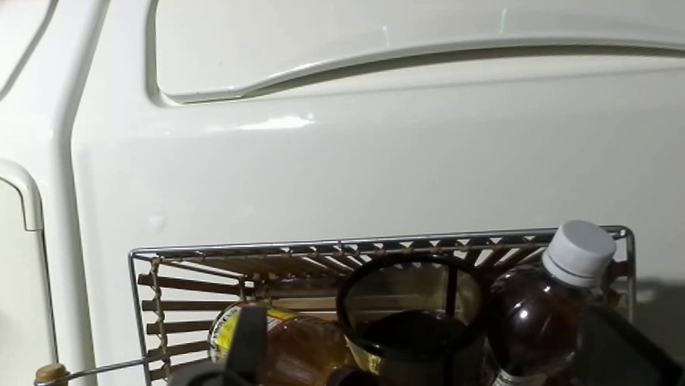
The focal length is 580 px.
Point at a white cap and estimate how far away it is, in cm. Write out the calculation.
Position in the image: (583, 245)
Edges: (562, 281), (595, 225)
Span in the image = sqrt((595 - 562)^2 + (281 - 225)^2) = 65 px
Physical span ≈ 3.4 cm
Depth = focal length * physical span / span in the image = 580 * 3.4 / 65 = 30.3 cm
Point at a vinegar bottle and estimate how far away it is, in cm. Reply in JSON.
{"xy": [537, 298], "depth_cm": 31.8}
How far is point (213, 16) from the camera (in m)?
0.53
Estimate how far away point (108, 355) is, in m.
0.57
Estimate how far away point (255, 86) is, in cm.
49.5
